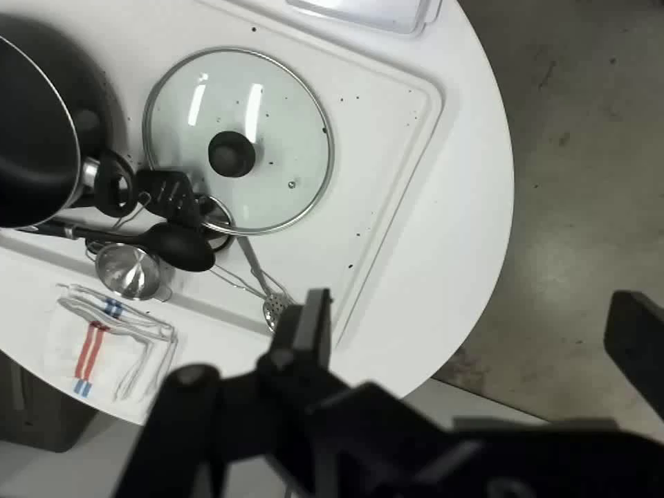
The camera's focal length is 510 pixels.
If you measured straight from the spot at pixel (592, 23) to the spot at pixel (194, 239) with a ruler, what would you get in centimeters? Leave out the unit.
110.7
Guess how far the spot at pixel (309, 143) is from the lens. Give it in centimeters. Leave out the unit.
65.2
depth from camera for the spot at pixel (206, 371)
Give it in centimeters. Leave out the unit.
11.0
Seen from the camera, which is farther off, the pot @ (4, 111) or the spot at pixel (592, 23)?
spot at pixel (592, 23)
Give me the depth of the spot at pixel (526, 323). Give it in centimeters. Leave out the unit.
161.2
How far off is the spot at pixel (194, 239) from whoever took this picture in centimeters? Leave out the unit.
69.0
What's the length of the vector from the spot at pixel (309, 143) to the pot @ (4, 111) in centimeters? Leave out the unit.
39.1
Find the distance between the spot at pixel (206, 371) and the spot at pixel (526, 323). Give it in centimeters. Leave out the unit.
165.6
